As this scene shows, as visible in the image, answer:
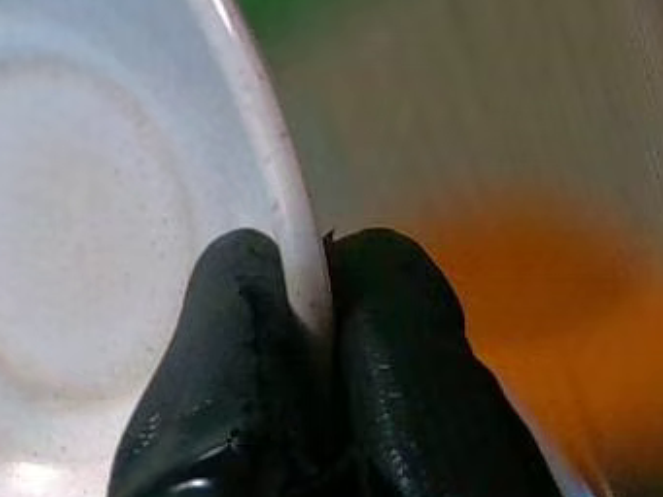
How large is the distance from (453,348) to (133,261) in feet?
0.247

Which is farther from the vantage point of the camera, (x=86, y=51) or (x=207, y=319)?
(x=86, y=51)

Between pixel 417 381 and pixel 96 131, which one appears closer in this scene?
pixel 417 381

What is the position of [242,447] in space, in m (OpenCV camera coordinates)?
(-0.007, 0.015, 0.062)

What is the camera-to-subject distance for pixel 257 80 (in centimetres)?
7.9

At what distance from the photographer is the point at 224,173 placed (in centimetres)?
11.9

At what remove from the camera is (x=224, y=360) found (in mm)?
70

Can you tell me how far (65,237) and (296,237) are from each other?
0.237 ft

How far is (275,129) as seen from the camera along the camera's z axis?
0.265 ft

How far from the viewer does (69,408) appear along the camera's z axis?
0.149 meters

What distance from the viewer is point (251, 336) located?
2.83 inches

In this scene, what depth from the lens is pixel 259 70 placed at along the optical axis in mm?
79

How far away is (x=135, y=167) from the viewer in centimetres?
12.8

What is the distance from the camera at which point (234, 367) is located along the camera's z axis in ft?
0.223

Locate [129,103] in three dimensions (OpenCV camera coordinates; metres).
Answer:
(-0.033, -0.024, 0.125)

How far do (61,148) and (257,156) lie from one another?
6.5 cm

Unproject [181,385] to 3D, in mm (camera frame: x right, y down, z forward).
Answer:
(-13, 12, 69)

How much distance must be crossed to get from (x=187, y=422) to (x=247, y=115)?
0.031m

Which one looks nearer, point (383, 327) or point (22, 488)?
point (383, 327)
